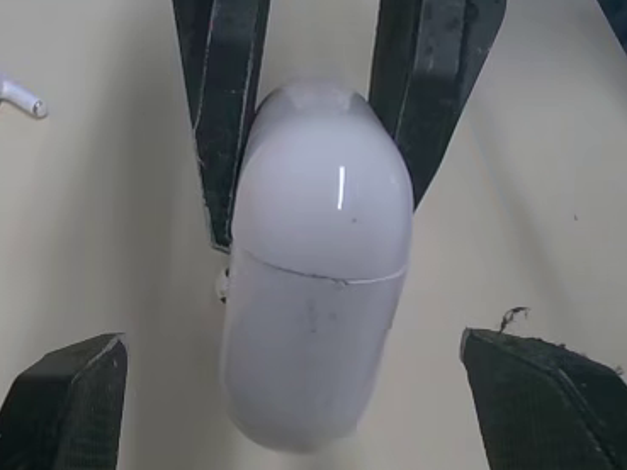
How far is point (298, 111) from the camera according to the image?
8.5 cm

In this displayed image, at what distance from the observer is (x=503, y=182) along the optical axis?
235 mm

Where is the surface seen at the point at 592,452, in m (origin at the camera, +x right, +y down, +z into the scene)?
(0.028, 0.022, 0.067)

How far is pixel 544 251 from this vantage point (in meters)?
0.21

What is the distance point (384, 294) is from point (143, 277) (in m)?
0.12

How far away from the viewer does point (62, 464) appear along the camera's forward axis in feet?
0.21

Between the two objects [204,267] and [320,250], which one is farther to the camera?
[204,267]

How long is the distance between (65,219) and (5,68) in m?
0.08

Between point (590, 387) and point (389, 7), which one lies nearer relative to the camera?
point (590, 387)

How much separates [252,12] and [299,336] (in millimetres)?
50

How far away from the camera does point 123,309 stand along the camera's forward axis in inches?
6.79

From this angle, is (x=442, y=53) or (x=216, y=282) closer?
(x=442, y=53)

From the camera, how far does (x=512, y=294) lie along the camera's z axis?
19.8 cm

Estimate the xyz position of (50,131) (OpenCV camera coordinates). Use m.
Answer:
(-0.087, -0.034, 0.219)

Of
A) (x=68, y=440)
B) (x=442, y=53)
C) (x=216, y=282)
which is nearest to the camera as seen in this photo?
(x=68, y=440)

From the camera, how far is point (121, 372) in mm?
92

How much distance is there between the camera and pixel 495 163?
242 millimetres

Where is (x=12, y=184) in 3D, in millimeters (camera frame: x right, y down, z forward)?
(-92, -16, 199)

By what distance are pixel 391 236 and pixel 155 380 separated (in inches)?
4.07

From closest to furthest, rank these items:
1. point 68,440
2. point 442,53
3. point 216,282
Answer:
point 68,440 → point 442,53 → point 216,282

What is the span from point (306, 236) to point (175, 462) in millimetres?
95

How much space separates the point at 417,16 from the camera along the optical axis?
101 millimetres

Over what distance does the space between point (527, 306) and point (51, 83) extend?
17.6cm
